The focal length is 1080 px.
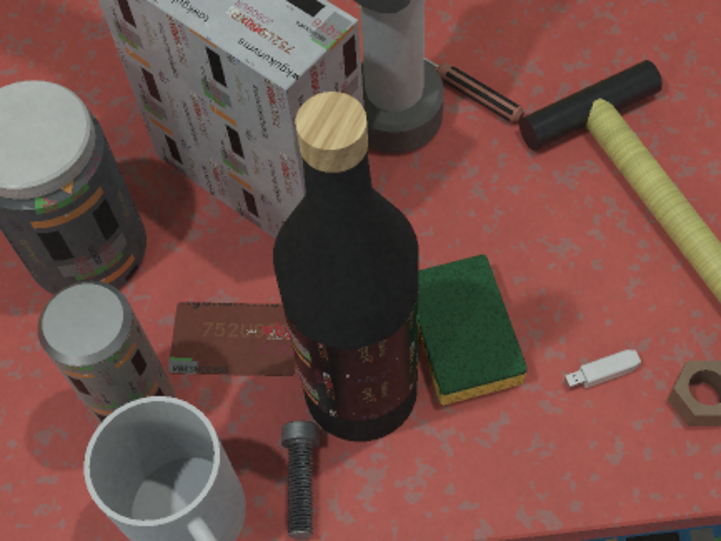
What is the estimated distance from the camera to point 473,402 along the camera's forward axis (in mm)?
716

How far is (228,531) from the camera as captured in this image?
65.6cm

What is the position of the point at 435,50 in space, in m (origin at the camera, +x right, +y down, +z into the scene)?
(0.059, -0.173, 0.857)

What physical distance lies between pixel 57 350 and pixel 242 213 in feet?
0.73

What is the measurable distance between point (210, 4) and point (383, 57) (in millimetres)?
153

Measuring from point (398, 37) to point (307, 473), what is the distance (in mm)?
291

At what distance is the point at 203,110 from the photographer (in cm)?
69.1

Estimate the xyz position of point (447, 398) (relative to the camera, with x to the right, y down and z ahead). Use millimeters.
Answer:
(57, 84, 704)

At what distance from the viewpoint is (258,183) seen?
0.72m

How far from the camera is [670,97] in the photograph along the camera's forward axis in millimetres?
827

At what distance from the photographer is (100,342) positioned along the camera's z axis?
23.61 inches

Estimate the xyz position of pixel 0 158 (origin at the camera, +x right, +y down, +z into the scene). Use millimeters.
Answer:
(-212, -66, 647)

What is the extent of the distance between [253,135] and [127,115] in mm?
209

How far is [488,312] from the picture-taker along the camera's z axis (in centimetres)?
71.9

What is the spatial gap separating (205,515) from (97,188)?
0.21 meters

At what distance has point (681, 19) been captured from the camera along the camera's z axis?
0.86 meters

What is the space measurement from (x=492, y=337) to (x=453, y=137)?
0.18m

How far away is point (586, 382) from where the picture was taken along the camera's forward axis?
70.9 centimetres
